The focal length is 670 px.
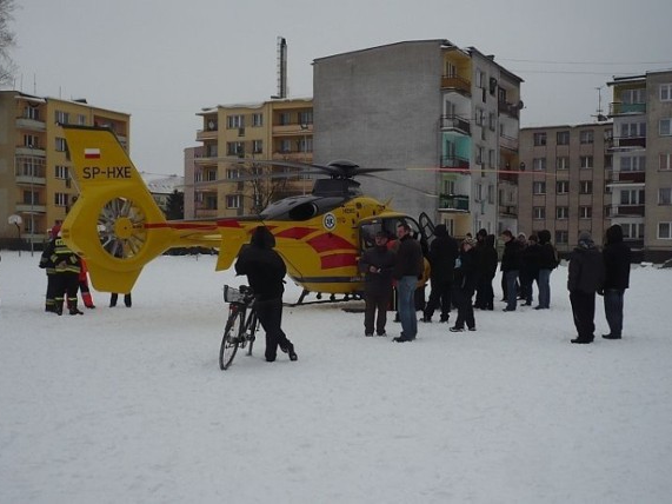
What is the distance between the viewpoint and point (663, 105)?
48.8 meters

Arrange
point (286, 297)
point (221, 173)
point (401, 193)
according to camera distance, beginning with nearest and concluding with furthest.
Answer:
1. point (286, 297)
2. point (401, 193)
3. point (221, 173)

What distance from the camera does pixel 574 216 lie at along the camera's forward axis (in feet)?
200

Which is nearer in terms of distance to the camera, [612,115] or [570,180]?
[612,115]

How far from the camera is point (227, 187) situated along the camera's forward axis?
59.8 m

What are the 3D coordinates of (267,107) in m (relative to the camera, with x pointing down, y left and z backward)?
(-12.79, 6.06, -59.27)

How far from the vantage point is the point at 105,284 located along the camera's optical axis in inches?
479

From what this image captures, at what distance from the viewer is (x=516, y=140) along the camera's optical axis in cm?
5224

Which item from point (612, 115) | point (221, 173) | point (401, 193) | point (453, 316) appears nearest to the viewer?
point (453, 316)

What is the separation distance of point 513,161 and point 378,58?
16.2m

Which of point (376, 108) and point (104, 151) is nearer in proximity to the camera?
point (104, 151)

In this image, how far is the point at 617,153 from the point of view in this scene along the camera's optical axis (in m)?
51.0

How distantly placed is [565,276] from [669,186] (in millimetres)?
23891

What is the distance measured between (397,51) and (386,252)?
33.7m

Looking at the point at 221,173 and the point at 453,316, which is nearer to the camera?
the point at 453,316

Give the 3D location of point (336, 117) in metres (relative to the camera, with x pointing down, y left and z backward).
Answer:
(-9.00, 0.00, -44.66)

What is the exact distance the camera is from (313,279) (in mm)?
14762

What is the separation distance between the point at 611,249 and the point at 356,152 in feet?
109

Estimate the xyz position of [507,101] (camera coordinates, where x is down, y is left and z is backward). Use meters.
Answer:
(-11.63, -13.31, -51.92)

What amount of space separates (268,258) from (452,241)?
4641 mm

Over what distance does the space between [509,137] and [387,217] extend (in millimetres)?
38804

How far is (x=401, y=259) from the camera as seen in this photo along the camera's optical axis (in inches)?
445

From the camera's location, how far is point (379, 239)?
463 inches
